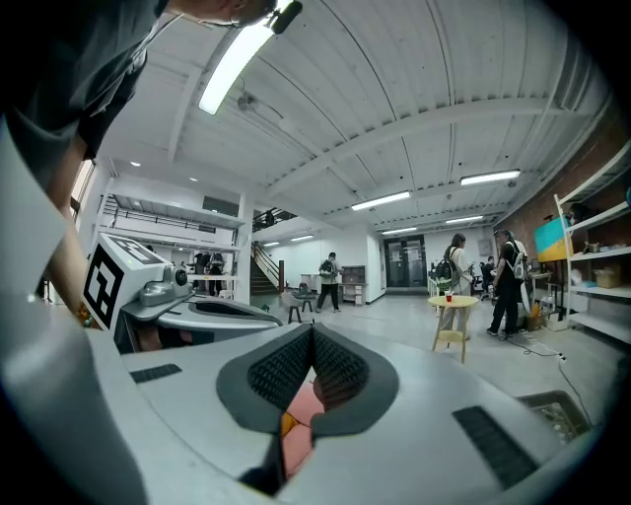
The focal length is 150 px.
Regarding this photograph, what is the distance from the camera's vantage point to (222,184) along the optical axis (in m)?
2.416

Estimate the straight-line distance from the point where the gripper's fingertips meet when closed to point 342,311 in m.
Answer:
4.157

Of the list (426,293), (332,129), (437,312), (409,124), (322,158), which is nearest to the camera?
(409,124)

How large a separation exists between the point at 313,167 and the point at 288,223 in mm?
3341

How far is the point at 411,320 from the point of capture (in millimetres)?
2680

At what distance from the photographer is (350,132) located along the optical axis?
168.4 centimetres

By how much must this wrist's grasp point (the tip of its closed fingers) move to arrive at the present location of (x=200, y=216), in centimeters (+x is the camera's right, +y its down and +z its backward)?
(-158.8, -54.2, -168.5)

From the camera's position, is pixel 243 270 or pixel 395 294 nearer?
pixel 243 270

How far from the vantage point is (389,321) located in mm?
2808

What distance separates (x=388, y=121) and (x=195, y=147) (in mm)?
2789

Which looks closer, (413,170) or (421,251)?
(413,170)

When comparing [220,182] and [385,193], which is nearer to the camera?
[220,182]

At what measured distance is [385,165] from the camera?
226.2 cm

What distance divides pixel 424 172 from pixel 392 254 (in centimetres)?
410.5

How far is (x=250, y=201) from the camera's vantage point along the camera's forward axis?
9.033 ft

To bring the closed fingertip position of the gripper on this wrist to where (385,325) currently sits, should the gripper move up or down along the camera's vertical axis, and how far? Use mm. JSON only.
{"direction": "down", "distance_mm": 1415}

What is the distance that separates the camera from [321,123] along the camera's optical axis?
1.559 meters

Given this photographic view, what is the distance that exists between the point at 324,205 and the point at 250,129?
108.00 inches

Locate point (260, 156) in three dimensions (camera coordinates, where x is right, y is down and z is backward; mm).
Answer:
(-851, -1537, -2108)

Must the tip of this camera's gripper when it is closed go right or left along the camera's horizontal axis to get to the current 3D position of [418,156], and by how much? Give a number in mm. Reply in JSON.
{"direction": "right", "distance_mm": 1741}

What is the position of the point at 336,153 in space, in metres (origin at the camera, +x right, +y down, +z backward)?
(0.345, -1.435, -1.948)

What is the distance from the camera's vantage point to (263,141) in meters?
1.805

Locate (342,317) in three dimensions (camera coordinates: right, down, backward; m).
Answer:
(0.706, 1.592, -3.372)

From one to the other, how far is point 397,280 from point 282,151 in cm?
600.5

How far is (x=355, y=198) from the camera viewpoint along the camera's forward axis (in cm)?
358.0

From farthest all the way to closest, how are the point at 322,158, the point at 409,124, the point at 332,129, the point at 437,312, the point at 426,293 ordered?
the point at 426,293
the point at 437,312
the point at 322,158
the point at 332,129
the point at 409,124

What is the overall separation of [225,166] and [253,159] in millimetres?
588
